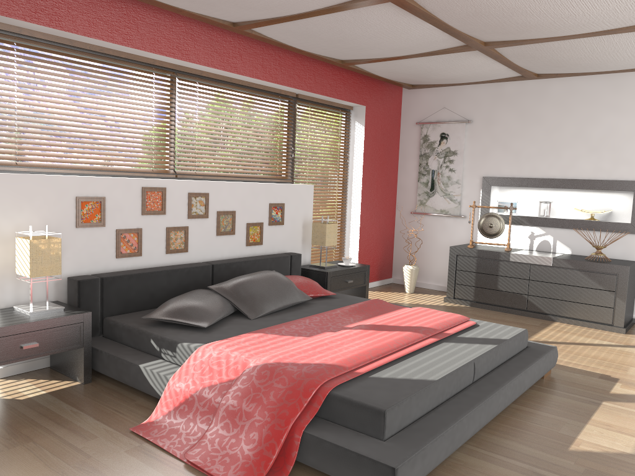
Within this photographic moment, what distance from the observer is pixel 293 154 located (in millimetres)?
5564

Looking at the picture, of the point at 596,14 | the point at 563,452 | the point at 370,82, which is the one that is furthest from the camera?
the point at 370,82

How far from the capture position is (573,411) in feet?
10.1

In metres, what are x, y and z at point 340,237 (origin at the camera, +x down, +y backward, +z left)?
(0.00, -6.34, -0.26)

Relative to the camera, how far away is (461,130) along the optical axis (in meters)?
6.31

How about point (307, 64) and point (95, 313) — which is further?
point (307, 64)

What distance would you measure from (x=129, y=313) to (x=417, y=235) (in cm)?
400

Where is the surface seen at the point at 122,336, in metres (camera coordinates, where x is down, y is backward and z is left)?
(0.61, -3.38, 1.20)

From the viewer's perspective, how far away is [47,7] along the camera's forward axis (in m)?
3.35

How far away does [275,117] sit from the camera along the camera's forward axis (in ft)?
17.4

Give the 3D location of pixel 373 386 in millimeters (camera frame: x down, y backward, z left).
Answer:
(676, -2503, -255)

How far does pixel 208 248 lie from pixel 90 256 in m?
1.01

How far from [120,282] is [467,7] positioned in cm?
283

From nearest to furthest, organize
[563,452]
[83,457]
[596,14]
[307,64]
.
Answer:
[83,457] → [563,452] → [596,14] → [307,64]

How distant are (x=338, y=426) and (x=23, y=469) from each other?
1308mm

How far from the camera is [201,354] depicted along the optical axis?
2862mm

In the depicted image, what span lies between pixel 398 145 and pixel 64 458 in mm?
5337

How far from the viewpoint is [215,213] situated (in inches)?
175

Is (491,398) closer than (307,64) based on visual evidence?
Yes

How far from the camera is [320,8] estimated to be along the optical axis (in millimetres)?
3632

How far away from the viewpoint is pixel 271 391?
8.09ft

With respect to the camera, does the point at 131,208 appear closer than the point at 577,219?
Yes

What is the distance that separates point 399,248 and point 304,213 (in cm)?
199
